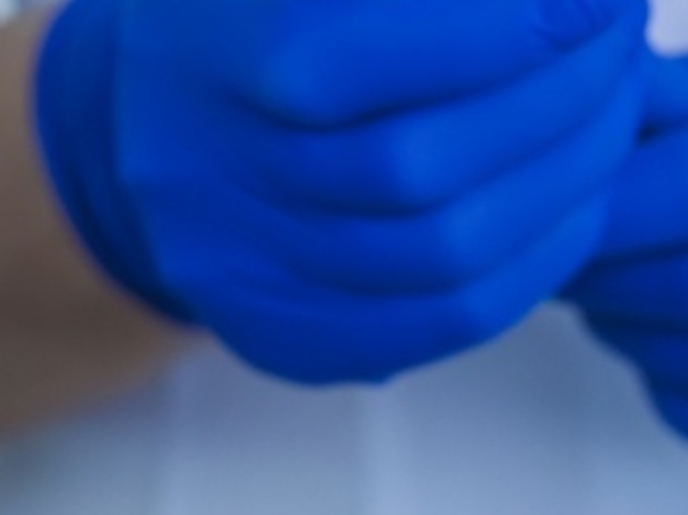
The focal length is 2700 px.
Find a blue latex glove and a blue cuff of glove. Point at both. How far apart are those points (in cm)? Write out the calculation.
Blue latex glove: pixel (345, 130), depth ~ 57.0 cm
Blue cuff of glove: pixel (89, 139), depth ~ 61.9 cm
Gap across the image ~ 6.2 cm
Depth gap = 61.9 - 57.0 = 4.9 cm
Total distance = sqrt(gap across the image**2 + depth gap**2) = sqrt(6.2**2 + 4.9**2) = 7.9 cm
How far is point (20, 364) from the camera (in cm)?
64.0
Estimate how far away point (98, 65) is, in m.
0.62
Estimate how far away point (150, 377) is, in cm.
66.5
